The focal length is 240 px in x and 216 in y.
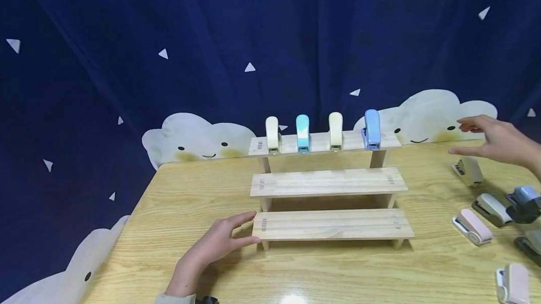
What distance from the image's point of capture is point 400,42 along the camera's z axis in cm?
48.6

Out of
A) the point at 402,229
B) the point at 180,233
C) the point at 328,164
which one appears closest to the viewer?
the point at 402,229

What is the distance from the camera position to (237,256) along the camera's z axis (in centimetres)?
49.6

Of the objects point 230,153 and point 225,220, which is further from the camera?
point 230,153

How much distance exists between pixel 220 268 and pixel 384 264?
0.31 meters

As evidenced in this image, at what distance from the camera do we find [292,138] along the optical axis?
1.672 feet

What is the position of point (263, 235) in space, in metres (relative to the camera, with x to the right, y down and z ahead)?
(-0.014, 0.178, 0.467)

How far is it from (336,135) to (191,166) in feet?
1.59

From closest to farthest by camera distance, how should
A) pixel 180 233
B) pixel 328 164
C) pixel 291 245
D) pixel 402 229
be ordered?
pixel 402 229 < pixel 291 245 < pixel 180 233 < pixel 328 164

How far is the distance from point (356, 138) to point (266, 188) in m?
0.21

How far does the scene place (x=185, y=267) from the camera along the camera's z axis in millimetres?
383

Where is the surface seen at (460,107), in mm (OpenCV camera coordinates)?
(458, -120, 589)

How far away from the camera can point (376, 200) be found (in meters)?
0.56

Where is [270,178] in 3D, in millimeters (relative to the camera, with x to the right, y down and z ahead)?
(0, 60, 508)

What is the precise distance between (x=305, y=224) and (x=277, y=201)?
0.13m

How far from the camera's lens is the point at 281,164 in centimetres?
71.9

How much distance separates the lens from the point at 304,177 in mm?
491

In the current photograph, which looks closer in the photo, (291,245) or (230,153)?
(291,245)

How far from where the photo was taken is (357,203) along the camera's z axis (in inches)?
21.86

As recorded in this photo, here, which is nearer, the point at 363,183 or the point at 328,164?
the point at 363,183

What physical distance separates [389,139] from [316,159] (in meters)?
0.26

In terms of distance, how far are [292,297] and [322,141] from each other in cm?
31.8

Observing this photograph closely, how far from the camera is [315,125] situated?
2.067ft
